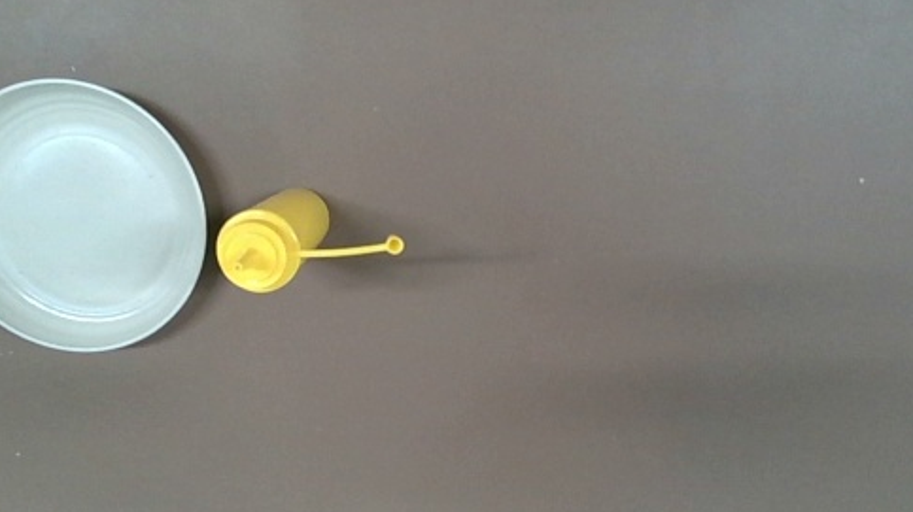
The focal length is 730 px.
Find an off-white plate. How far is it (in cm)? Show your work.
Position in the image: (67, 203)
Endpoints: (68, 82), (68, 348)
Size in pixels = 348 - 82 = 266 px
Physical size ~ 19.6 cm
Distance from the camera = focal length * physical size / size in pixels = 730 * 19.6 / 266 = 53.8 cm
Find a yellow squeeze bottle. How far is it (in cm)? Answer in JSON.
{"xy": [263, 242], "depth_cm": 39.9}
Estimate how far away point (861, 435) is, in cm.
58.7
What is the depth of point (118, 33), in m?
0.52
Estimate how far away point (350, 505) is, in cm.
60.3
